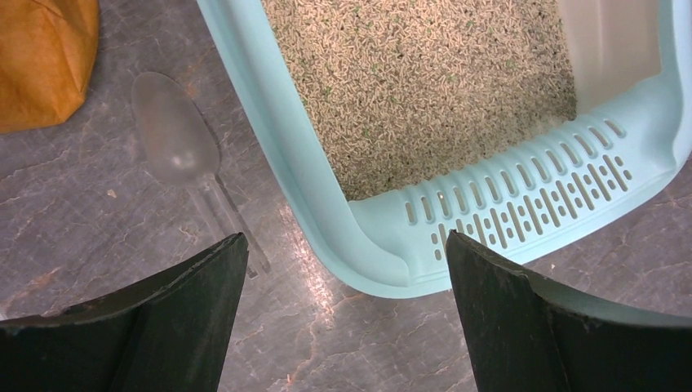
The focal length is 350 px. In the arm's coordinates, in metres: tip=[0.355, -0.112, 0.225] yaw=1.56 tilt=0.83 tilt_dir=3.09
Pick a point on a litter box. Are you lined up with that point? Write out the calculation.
Litter box: pixel (314, 196)
Spot straight below the gripper: (343, 217)
Offset right in the picture ~ -0.020 m
Offset up in the picture ~ 0.015 m
Picture right, in the arm's axes = (cos(yaw), sin(yaw)) = (cos(1.56), sin(1.56)) = (0.011, 1.000)
Picture up, in the arm's axes = (-sin(yaw), cos(yaw)) = (-1.000, 0.011)
Move = offset right * picture right + offset up * picture up = -0.020 * (0.011, 1.000) + 0.015 * (-1.000, 0.011) = (-0.015, -0.020) m
New position = tip + move = (0.355, -0.112) + (-0.015, -0.020) = (0.340, -0.132) m
Distance to move = sqrt((-0.015)**2 + (-0.020)**2) = 0.025 m
Lined up (within 0.02 m)? 0.025 >= 0.02, so no
